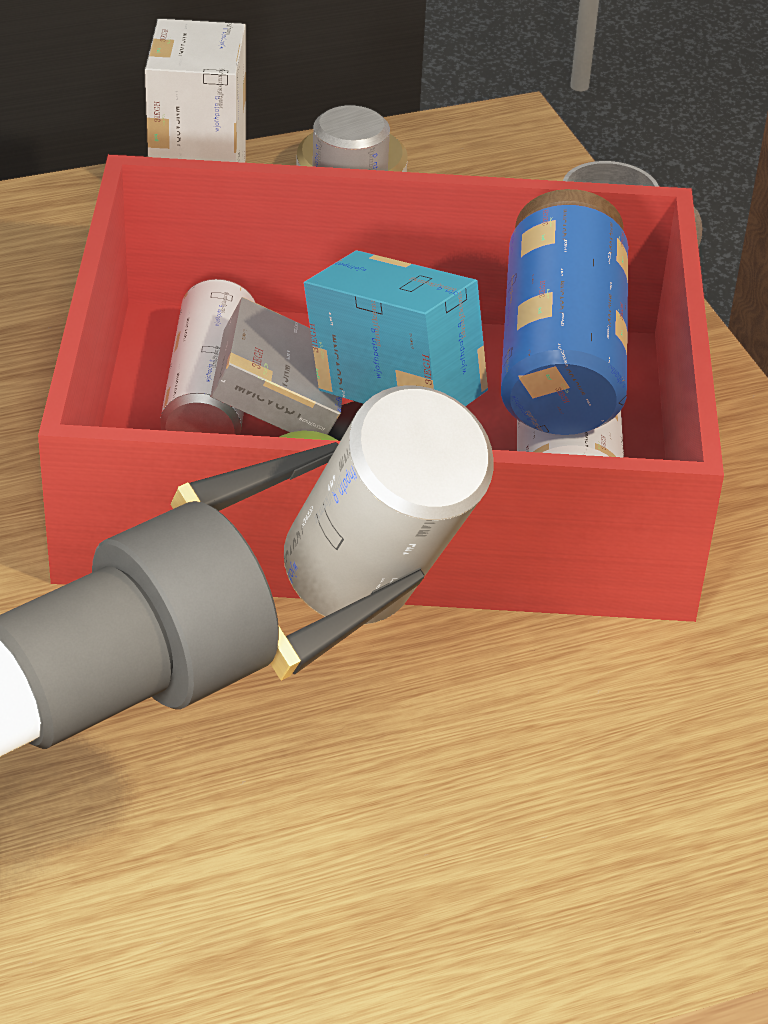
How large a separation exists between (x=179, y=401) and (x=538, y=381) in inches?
9.51

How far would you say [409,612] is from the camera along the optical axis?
1.34m

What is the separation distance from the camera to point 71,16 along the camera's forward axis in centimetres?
191.9

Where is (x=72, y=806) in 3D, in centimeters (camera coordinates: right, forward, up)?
(-17.4, 121.7, -16.5)

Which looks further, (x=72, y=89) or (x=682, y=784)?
(x=72, y=89)

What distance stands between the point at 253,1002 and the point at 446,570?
31.5cm

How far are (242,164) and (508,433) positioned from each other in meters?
0.26

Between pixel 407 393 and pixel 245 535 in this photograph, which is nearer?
pixel 407 393

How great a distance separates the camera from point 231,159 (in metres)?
1.61

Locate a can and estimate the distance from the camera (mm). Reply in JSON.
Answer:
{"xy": [388, 498], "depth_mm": 932}

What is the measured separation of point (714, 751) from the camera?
1.27 metres

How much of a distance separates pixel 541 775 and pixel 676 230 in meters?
0.42

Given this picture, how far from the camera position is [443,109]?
5.838 ft

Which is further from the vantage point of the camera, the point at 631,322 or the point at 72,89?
the point at 72,89

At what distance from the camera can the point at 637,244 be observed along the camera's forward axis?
151.0cm

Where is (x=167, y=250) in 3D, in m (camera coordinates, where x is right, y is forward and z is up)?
(-0.152, 1.530, 0.184)

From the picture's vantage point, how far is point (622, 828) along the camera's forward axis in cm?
122.2

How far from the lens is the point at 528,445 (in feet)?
4.53
